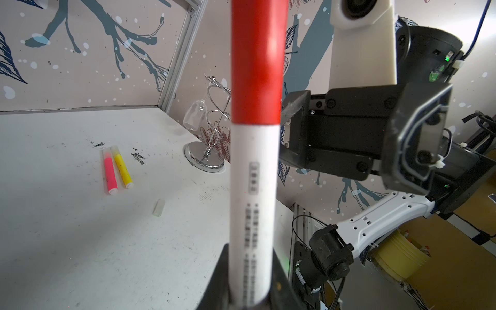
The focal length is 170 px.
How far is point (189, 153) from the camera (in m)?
0.600
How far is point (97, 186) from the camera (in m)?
0.357
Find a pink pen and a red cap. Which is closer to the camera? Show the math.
Pink pen: at (107, 153), depth: about 42.3 cm
Red cap: at (259, 16), depth: about 4.1 cm
Comparison: 4.1 < 42.3
Closer: red cap
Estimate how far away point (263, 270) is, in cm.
5.6
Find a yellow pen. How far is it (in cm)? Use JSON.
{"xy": [126, 178], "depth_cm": 39.1}
